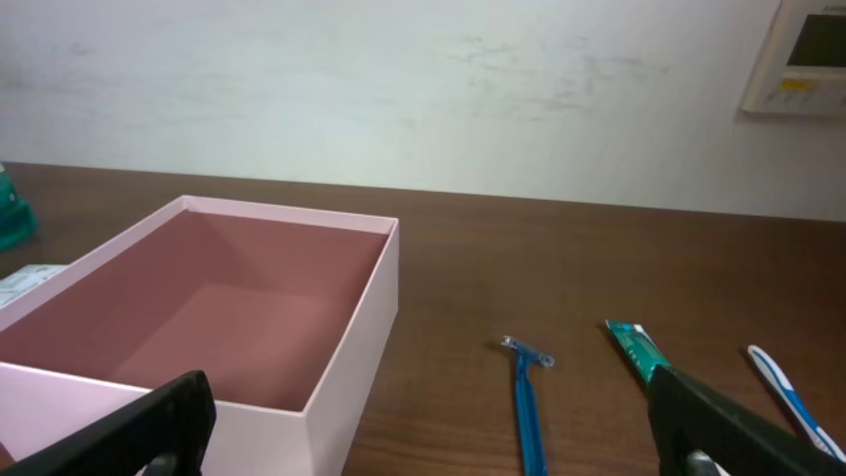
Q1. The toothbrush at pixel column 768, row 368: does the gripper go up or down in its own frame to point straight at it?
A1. down

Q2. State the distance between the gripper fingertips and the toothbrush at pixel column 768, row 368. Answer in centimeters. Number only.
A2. 36.1

